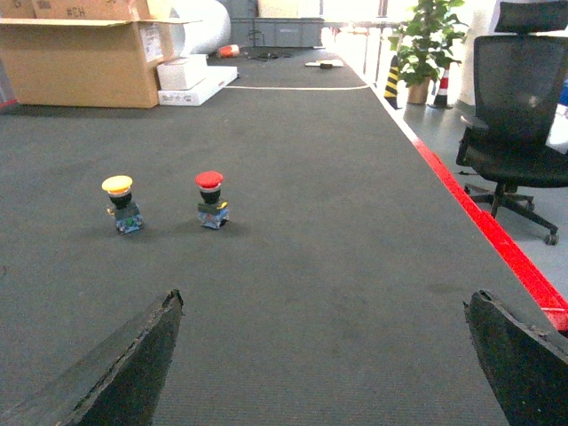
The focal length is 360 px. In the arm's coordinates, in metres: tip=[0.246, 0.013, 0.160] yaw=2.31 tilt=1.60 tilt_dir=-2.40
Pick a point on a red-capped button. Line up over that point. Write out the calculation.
Red-capped button: pixel (211, 200)
Going straight down, the gripper lands: below the picture
Error right in the picture ≈ -0.129 m
Error up in the picture ≈ 0.384 m
Picture right, in the arm's axes = (cos(yaw), sin(yaw)) = (cos(2.31), sin(2.31)) = (-0.674, 0.739)
Picture up, in the arm's axes = (-sin(yaw), cos(yaw)) = (-0.739, -0.674)
Move = error right × picture right + error up × picture up = -0.129 × (-0.674, 0.739) + 0.384 × (-0.739, -0.674) = (-0.197, -0.354) m
New position = tip + move = (0.246, 0.013) + (-0.197, -0.354) = (0.049, -0.341) m
Distance to move = √((-0.197)² + (-0.354)²) = 0.405 m
Lined up already (within 0.02 m)? 0.405 ≥ 0.02, so no
